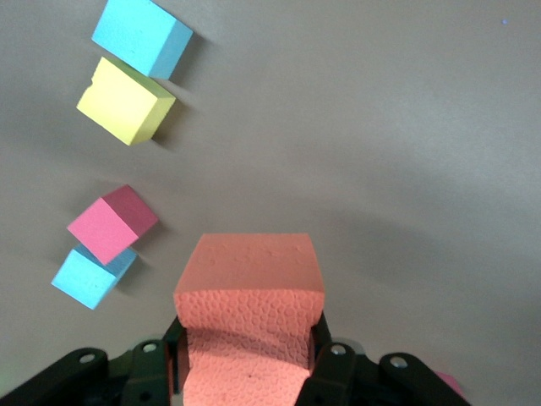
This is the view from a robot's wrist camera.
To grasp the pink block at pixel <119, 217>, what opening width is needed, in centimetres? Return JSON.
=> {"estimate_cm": 8.2}
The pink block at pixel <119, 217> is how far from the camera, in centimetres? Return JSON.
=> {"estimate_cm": 36.2}
